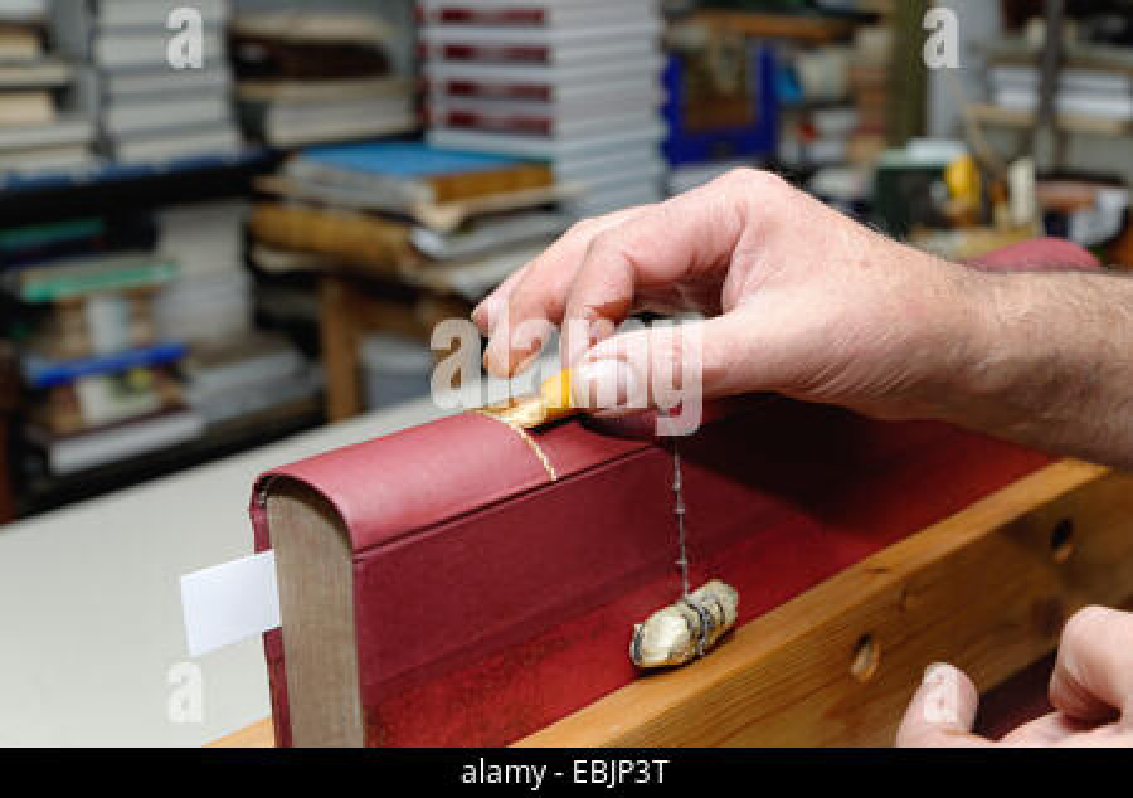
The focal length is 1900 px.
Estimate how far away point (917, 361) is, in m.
0.693
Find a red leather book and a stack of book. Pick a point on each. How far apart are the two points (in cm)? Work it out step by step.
Red leather book: pixel (562, 557), depth ≈ 63.6 cm
Stack of book: pixel (409, 215), depth ≈ 162.2 cm
Gap across the image ≈ 24.9 cm
Depth gap = 162.2 - 63.6 = 98.6 cm
Straight-line distance = sqrt(gap across the image^2 + depth gap^2) = sqrt(24.9^2 + 98.6^2) = 101.7 cm
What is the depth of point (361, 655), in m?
0.591
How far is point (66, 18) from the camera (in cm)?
162.5
